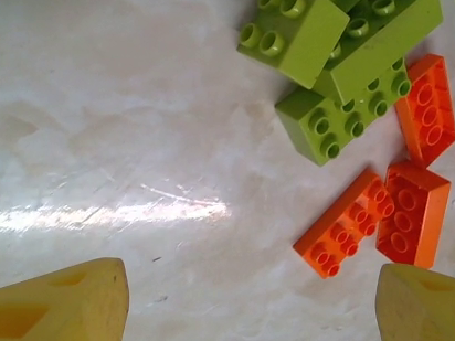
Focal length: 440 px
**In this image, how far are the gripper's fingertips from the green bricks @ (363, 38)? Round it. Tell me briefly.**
0.12 metres, roughly.

